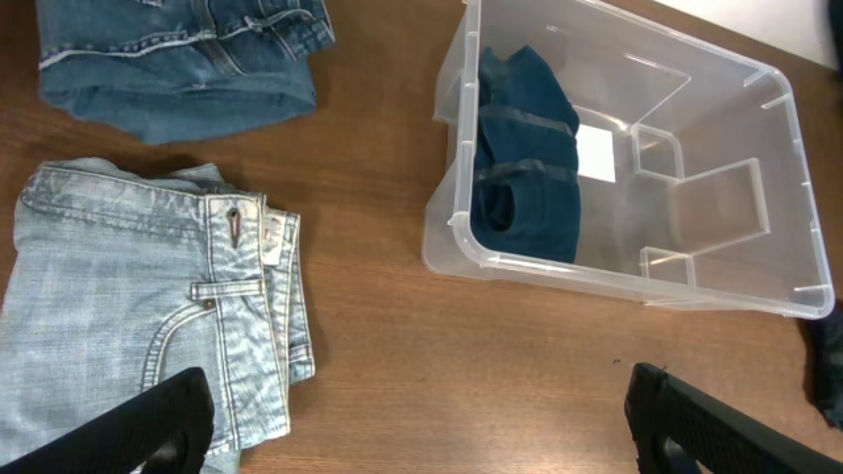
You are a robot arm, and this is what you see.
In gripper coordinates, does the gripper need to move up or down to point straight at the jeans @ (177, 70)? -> Up
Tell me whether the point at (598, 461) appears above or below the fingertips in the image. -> Below
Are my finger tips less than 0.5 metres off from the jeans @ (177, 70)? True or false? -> True
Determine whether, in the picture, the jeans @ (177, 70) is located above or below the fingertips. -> Above
